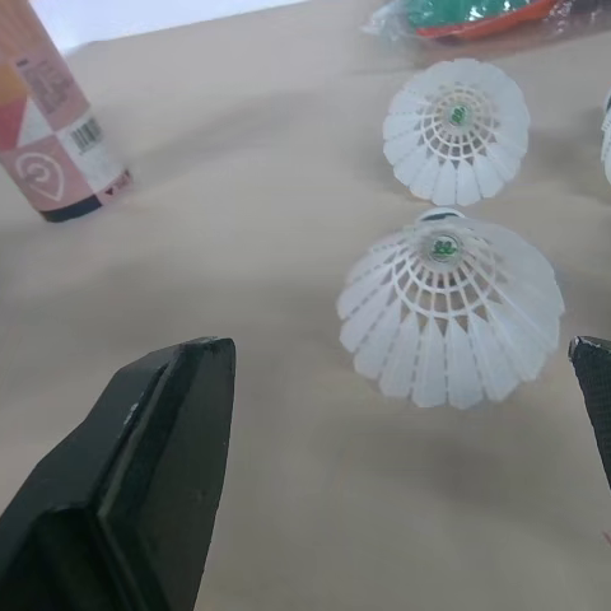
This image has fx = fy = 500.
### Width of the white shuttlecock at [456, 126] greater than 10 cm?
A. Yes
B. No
B.

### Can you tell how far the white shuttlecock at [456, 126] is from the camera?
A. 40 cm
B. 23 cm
B.

